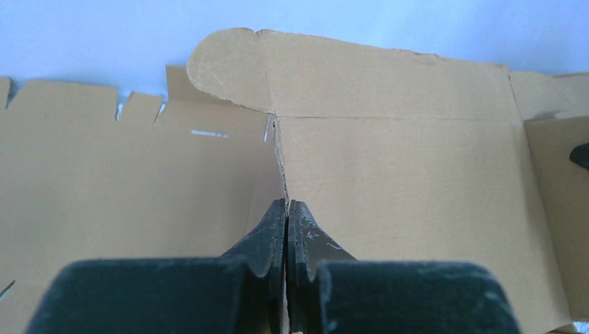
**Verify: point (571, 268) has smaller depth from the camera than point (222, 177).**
yes

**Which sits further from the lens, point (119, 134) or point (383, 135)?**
point (119, 134)

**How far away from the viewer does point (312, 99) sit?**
18.7 cm

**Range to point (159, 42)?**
45.6 cm

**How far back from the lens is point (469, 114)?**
24.9 cm

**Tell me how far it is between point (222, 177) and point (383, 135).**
28.6 cm

